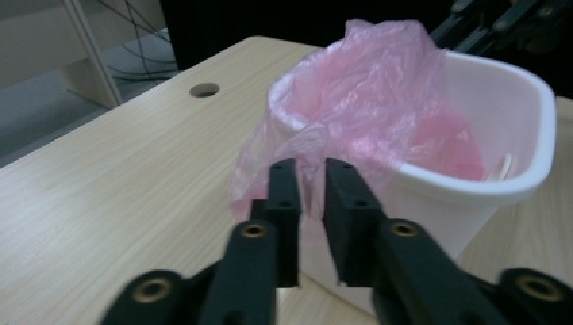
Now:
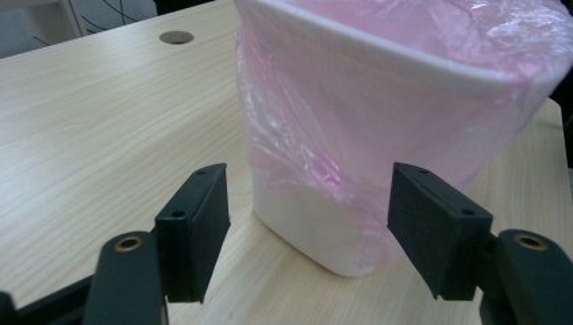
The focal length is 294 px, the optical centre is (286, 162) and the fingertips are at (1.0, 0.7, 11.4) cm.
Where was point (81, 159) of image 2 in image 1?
[146, 221]
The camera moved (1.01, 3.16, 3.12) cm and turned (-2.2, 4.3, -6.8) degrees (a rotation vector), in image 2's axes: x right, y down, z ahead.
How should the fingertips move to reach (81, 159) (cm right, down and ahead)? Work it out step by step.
In image 1: (146, 221)
Lens distortion: small
Without the rotation = (146, 221) rotated by (2.2, -4.3, 6.8) degrees = (113, 193)
Parallax in y = 193 - 159 = 34 px
Pixels from centre = 193 - 162 = 31 px
Depth = (focal length * move down - pixels from centre * move ahead) / parallax = (294 * 3.16 - 31 * 3.12) / 34 = (929.04 - 96.72) / 34 = 832.32 / 34 = 24.5 cm
Right of the camera = (x - centre x) * depth / focal length = (81 - 286) * 24.5 / 294 = -17.1 cm
Down from the camera = (y - centre y) * depth / focal length = (159 - 162) * 24.5 / 294 = -0.2 cm
Offset = (right, down, depth) - fingertips = (-17.1, -0.2, 24.5) - (1.0, 0.7, 11.4) = (-18.1, -0.9, 13.1) cm
Is that point where the fingertips would close? no
